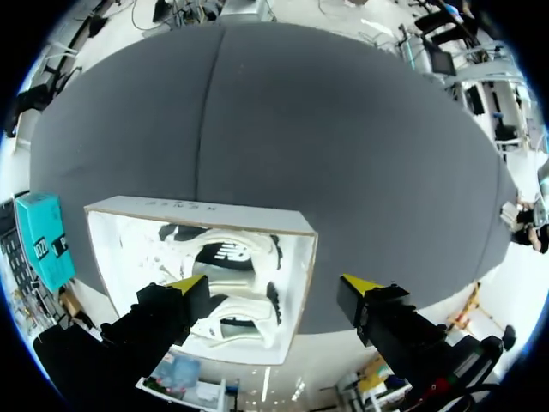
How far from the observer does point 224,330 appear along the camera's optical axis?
0.26m

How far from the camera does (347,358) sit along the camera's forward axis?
0.38m

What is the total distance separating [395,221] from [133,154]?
0.54 meters

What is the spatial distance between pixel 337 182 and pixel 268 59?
25.1 cm

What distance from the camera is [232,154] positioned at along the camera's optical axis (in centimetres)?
27.2

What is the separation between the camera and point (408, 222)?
319 millimetres

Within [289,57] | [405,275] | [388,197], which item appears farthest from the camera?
[405,275]

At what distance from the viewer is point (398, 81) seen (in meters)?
0.25

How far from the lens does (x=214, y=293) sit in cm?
27.9

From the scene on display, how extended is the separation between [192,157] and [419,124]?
0.47 metres

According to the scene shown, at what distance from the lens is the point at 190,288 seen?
8.0cm

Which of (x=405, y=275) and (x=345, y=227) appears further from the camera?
(x=405, y=275)

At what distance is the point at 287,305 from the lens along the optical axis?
27.0cm

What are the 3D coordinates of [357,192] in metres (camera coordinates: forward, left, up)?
(0.297, -0.145, 0.032)

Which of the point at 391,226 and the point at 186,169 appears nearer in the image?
the point at 186,169

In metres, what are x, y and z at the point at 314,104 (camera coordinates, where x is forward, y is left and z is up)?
(0.259, -0.065, 0.176)

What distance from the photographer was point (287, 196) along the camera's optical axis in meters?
0.29

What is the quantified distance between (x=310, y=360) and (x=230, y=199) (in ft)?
1.51

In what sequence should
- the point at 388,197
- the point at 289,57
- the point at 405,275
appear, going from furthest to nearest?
the point at 405,275
the point at 388,197
the point at 289,57

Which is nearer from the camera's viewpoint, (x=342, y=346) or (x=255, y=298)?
(x=255, y=298)

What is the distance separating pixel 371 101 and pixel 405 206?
222 mm

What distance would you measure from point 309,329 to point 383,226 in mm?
295

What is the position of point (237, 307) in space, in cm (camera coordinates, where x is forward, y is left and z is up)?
(25.7, 6.1, -15.6)
